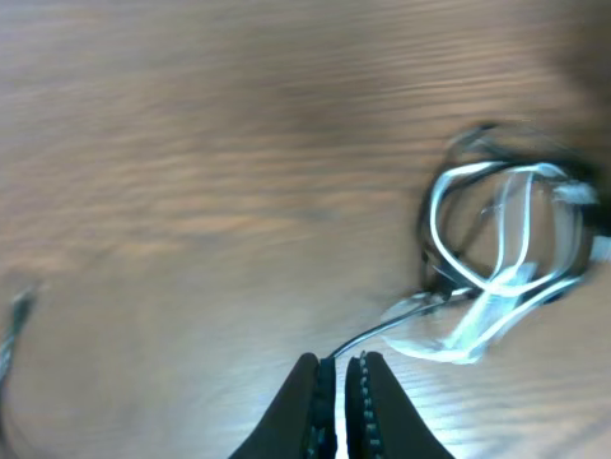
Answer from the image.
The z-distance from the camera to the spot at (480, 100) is 0.314 meters.
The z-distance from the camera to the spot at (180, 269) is 0.314 meters.
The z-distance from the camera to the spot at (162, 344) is 0.308 meters.
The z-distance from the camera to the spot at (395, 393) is 0.070 meters.
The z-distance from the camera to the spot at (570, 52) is 0.314 meters.
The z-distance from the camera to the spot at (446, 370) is 0.292 meters.
